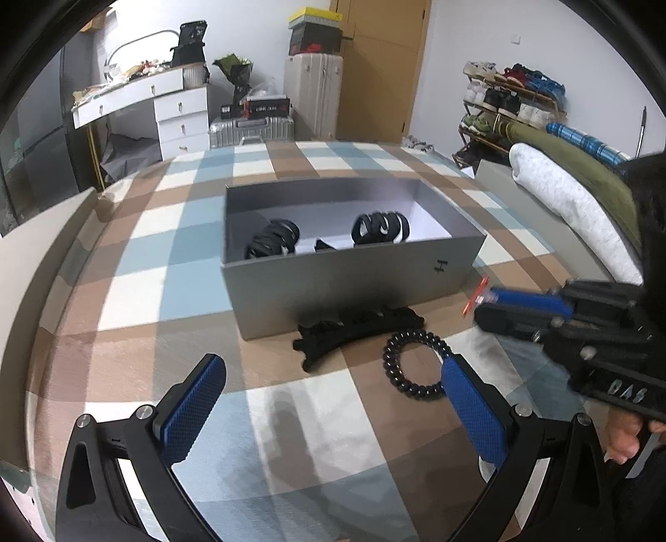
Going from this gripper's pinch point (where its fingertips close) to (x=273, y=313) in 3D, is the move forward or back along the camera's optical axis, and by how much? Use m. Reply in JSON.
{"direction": "forward", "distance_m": 0.019}

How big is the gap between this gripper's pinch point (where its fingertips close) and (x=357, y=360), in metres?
0.036

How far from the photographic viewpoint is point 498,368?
0.526 feet

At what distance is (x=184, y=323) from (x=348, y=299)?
119mm

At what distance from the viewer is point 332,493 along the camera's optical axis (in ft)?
0.328

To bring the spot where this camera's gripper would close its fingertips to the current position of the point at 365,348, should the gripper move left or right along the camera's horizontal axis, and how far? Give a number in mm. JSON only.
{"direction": "right", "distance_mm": 22}

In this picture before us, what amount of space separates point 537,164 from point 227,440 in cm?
52.7

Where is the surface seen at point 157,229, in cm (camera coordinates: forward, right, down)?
(23.7, -20.1, -6.4)

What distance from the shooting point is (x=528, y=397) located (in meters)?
0.142

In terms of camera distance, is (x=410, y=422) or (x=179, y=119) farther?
(x=179, y=119)

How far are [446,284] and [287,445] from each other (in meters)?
0.164

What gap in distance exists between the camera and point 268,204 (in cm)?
19.8

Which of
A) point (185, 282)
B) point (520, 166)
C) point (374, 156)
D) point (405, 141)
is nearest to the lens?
point (185, 282)

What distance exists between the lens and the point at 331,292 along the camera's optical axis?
0.501ft

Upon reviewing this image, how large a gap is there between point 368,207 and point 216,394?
0.660 ft

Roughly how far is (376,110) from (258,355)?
2.395 metres

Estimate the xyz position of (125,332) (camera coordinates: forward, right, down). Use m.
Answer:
(0.146, -0.158, 0.036)

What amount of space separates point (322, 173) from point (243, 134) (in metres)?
1.108

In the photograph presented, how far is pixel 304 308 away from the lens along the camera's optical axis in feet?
0.510

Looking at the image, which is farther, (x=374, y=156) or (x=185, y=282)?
(x=374, y=156)

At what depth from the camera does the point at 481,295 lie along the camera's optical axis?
132 mm

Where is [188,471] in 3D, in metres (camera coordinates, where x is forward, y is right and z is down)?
(0.094, -0.078, 0.101)

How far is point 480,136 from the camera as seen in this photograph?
121.8 centimetres

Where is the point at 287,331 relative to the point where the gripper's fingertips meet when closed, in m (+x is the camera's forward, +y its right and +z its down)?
(0.036, -0.031, -0.004)

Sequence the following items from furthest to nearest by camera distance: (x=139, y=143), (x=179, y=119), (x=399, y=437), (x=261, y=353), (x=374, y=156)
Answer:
1. (x=139, y=143)
2. (x=179, y=119)
3. (x=374, y=156)
4. (x=261, y=353)
5. (x=399, y=437)

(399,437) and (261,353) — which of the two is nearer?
(399,437)

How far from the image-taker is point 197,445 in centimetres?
10.7
